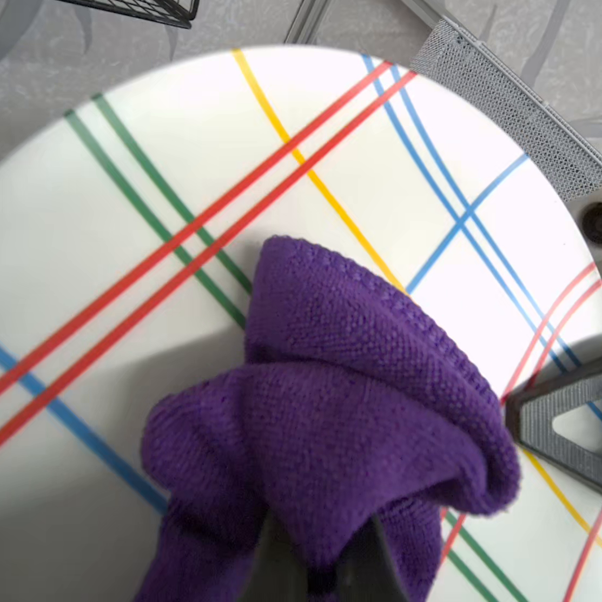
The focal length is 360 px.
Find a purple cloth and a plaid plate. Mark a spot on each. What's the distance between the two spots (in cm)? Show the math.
Purple cloth: at (337, 374), depth ≈ 7.9 cm
Plaid plate: at (140, 223), depth ≈ 8.7 cm
Gap across the image ≈ 5.7 cm
Depth gap = 8.7 − 7.9 = 0.8 cm
Total distance = √(gap across the image² + depth gap²) = √(5.7² + 0.8²) = 5.8 cm
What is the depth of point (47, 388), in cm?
7.5
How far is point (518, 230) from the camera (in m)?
0.15
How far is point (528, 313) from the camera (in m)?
0.15
